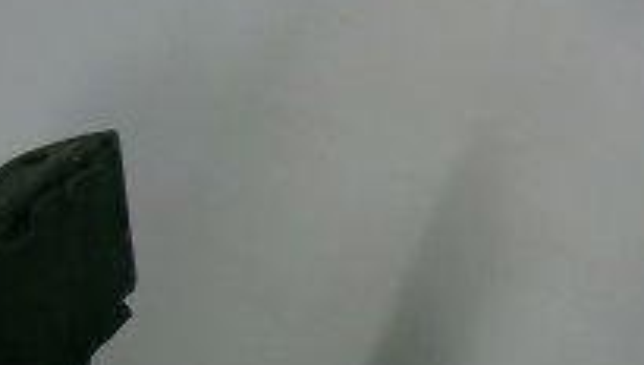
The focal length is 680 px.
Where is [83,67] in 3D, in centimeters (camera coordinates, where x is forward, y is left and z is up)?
(20.9, 7.0, 3.4)

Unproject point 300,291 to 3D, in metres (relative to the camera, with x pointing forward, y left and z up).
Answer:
(0.187, 0.005, -0.029)

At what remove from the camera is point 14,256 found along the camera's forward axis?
0.230ft

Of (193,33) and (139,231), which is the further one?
(193,33)

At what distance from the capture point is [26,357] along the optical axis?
0.07 metres

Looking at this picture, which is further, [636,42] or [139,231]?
[636,42]

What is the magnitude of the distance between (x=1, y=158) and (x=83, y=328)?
13.4 centimetres

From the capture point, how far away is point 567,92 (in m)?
0.21

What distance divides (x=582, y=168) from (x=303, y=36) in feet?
0.32

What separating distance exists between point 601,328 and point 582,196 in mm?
39

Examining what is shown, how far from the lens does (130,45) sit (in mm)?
212

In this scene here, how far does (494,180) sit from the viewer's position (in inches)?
7.85

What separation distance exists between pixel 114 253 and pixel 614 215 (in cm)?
15.7

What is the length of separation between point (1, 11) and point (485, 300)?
16.7cm

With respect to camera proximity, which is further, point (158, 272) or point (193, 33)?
point (193, 33)

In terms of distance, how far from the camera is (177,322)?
0.18m

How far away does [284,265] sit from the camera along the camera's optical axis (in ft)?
0.62

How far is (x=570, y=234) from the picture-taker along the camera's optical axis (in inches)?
7.63

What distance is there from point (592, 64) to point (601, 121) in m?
0.02

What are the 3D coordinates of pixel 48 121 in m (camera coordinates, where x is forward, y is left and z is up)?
(0.203, 0.077, 0.018)

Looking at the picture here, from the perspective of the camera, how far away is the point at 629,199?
0.649 feet
